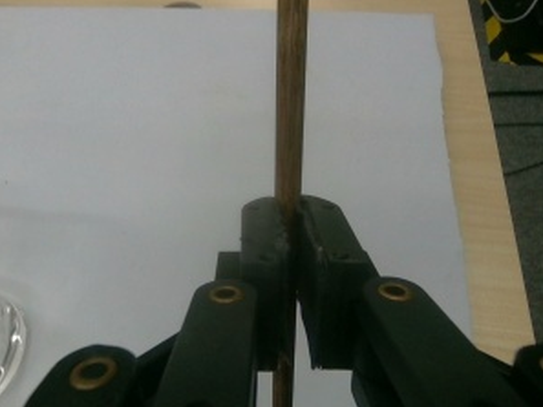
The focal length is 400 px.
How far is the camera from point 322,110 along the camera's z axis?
10.77 inches

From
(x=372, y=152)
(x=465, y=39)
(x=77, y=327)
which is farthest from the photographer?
(x=465, y=39)

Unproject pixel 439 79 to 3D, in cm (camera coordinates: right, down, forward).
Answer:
(11.7, -8.7, 28.2)

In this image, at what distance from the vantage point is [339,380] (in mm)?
197

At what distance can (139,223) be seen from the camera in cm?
23.9

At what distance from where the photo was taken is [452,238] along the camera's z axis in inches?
9.03

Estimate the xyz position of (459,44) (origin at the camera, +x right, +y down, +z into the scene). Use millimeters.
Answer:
(150, -127, 323)

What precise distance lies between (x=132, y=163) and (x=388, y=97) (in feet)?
0.588

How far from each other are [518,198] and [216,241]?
955mm

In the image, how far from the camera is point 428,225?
23.4cm

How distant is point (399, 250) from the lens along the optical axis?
0.227 m

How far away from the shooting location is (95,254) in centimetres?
23.1

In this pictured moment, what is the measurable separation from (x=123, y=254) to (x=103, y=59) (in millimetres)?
167

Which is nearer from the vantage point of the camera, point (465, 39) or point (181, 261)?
point (181, 261)

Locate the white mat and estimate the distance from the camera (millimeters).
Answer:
(92, 121), 277 millimeters

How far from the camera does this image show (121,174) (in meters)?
0.256

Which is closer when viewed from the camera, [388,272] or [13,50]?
[388,272]

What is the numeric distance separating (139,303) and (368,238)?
0.439 feet

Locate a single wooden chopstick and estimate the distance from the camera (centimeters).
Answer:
[289,93], 8.0 centimeters
